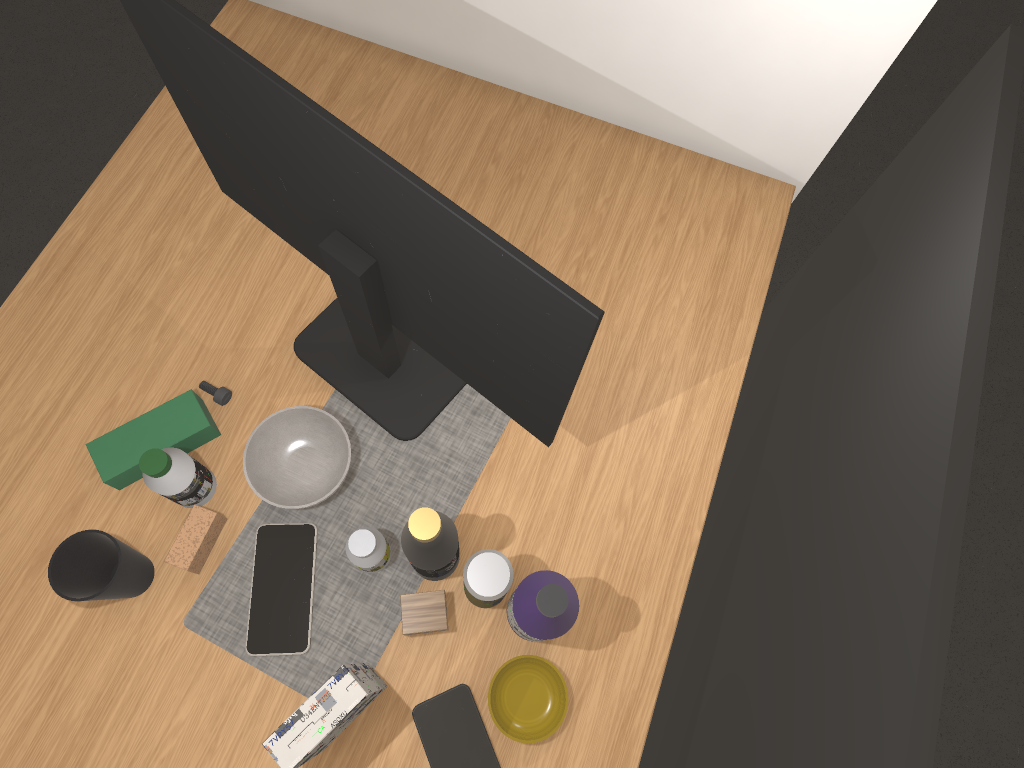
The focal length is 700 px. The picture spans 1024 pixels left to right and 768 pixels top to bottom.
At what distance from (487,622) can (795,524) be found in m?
0.404

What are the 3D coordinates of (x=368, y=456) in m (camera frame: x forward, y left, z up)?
(0.903, 0.186, -0.094)

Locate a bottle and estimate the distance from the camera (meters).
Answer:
(368, 550), 0.768 meters

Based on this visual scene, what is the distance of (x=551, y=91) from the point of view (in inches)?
43.70

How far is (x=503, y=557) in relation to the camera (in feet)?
2.419

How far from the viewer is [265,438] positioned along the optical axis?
0.874m

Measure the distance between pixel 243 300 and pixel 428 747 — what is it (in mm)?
625

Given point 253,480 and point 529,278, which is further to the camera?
point 253,480

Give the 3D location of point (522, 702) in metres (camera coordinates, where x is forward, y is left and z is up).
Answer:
(0.806, -0.012, -0.368)

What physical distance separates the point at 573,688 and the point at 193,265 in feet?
2.496

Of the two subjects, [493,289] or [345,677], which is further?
[345,677]

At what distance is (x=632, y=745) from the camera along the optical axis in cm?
80.0

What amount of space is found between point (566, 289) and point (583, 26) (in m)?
0.660

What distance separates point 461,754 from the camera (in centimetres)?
77.9

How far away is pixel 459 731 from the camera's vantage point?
787mm

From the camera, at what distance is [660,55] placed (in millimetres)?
978

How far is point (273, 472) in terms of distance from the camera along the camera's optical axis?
87.9 cm

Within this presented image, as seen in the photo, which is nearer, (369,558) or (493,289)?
(493,289)

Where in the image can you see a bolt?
[217,393]
